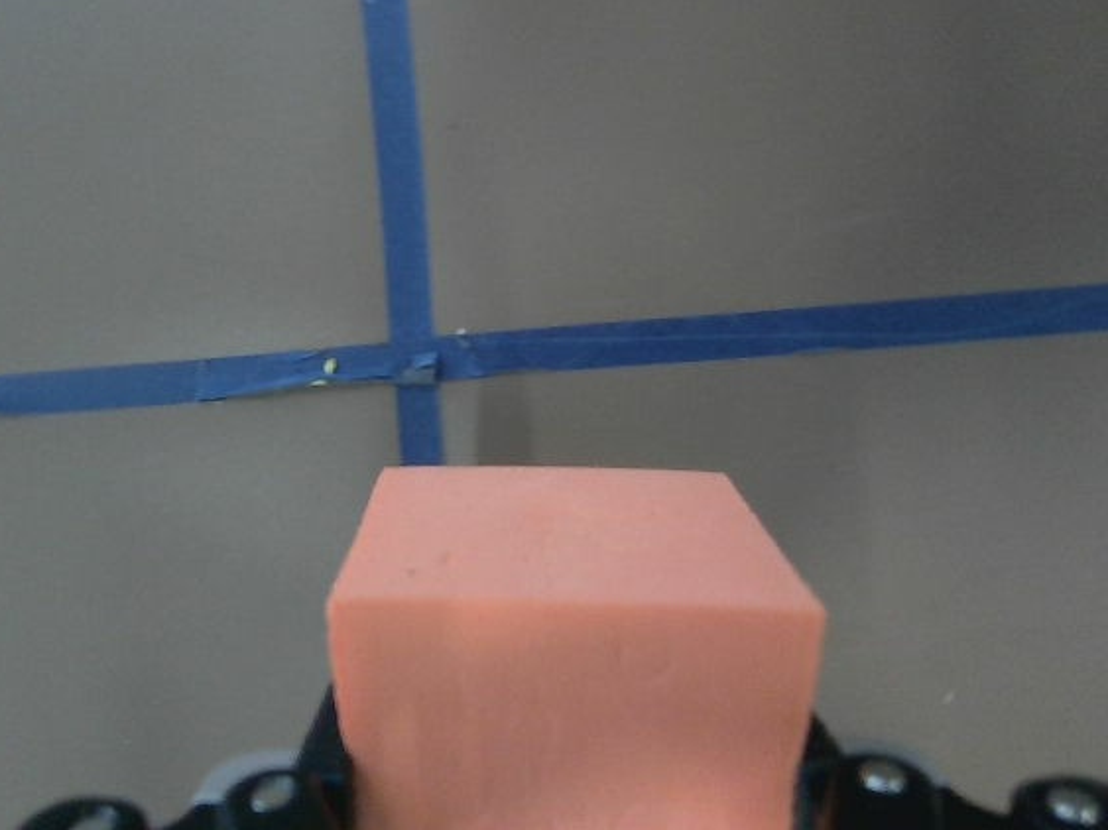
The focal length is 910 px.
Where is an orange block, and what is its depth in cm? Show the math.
Position in the image: (571, 648)
Endpoints: (331, 649), (819, 649)
Size in the image = 819 - 331 = 488 px
Physical size: about 6.1 cm
Distance from the camera = focal length * physical size / size in the image = 910 * 6.1 / 488 = 11.4 cm
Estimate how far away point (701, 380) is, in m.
0.20
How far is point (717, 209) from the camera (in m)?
0.20
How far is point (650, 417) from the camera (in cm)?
20.1
